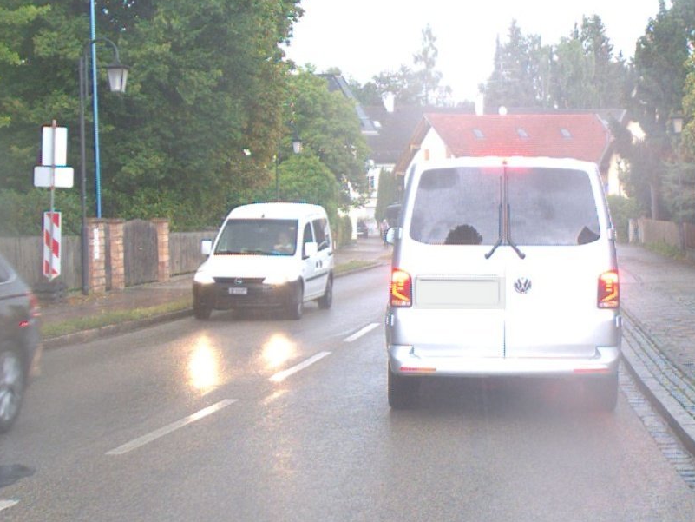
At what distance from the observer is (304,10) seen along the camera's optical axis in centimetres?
4668

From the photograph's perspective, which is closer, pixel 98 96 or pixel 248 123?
pixel 98 96

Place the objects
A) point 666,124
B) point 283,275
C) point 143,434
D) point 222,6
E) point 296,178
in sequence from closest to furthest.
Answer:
point 143,434 → point 283,275 → point 222,6 → point 666,124 → point 296,178

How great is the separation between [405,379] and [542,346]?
1.05 meters

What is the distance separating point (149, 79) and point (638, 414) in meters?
22.9

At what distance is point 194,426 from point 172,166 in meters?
23.4

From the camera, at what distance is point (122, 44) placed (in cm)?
3110

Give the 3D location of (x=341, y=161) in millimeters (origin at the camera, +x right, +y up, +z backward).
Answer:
(-319, 4816, -71403)

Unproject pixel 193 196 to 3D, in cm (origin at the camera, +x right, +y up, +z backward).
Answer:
(-417, 167, -3838)

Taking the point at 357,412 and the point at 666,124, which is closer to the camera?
the point at 357,412

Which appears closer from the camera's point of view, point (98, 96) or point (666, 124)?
point (98, 96)

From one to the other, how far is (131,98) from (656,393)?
22.4 metres

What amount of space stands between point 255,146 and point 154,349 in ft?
74.7

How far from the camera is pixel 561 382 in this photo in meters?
10.4

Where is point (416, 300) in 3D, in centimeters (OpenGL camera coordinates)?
(52, -28, -1049)

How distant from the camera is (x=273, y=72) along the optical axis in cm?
3792

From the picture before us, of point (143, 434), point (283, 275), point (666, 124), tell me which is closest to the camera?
point (143, 434)

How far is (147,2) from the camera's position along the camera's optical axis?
34.8 metres

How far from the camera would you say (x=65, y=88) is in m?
32.6

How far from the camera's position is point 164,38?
105 feet

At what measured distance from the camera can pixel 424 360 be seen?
10.5 meters

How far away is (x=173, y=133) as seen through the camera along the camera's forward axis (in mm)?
33713

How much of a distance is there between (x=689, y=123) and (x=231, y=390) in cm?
3458
